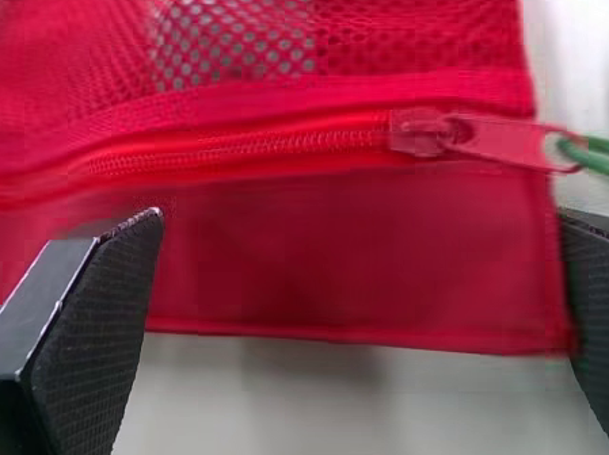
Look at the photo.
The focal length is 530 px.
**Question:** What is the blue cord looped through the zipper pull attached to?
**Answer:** The cord is attached to the zipper pull, but it is green, not blue.

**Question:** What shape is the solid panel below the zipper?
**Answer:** Roughly rectangular

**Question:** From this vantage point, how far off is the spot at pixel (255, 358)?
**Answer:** 10.4 cm.

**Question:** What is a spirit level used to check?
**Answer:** A spirit level is used to check whether a surface is level or plumb.

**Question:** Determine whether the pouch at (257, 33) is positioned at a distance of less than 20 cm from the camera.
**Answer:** Yep.

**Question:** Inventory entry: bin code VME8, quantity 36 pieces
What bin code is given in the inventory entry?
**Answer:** VME8

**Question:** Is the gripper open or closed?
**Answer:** The gripper is open, with its jaws spread apart.

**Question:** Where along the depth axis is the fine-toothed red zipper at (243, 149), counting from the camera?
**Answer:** 10.0 cm.

